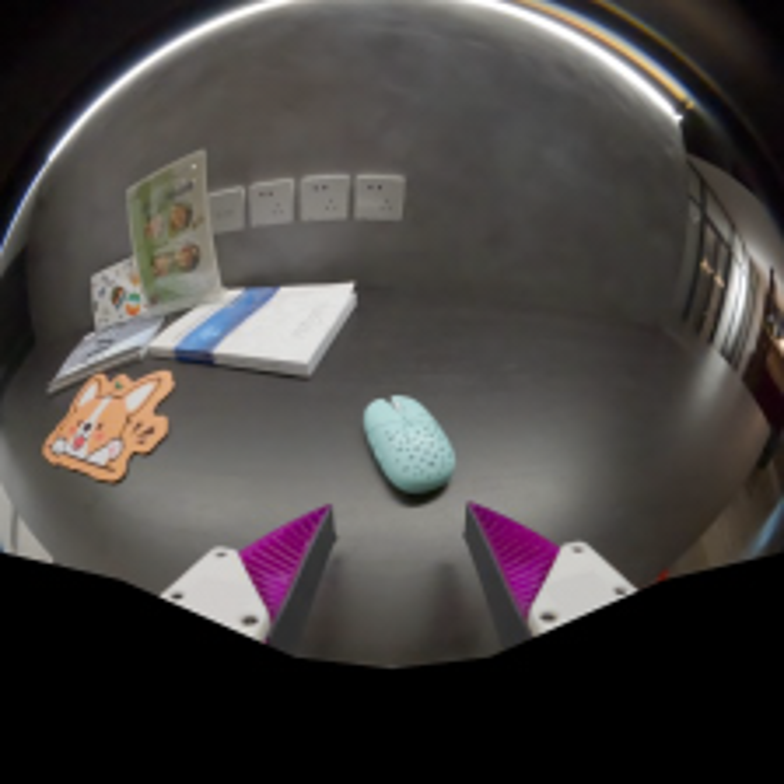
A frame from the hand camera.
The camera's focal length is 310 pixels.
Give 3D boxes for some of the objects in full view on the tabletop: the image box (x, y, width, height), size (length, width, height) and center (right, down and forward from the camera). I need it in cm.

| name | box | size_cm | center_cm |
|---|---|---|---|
| light blue computer mouse | [364, 396, 91, 98] | [9.3, 5.5, 3.2] | [1.1, 4.5, 25.6] |

